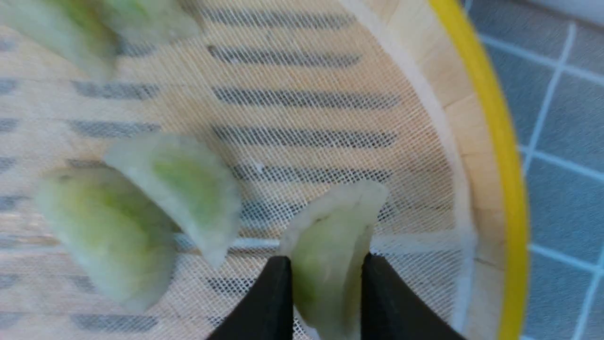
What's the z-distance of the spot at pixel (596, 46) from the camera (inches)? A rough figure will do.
It's roughly 7 in from the lens.

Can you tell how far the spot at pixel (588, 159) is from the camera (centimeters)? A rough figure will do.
Maybe 18 cm.

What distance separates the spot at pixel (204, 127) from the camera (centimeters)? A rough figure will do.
15 cm, roughly.

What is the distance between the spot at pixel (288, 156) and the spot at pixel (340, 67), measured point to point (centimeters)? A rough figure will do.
It comes to 4 cm.

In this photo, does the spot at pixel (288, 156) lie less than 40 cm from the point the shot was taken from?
yes

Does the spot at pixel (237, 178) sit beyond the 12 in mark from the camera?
no

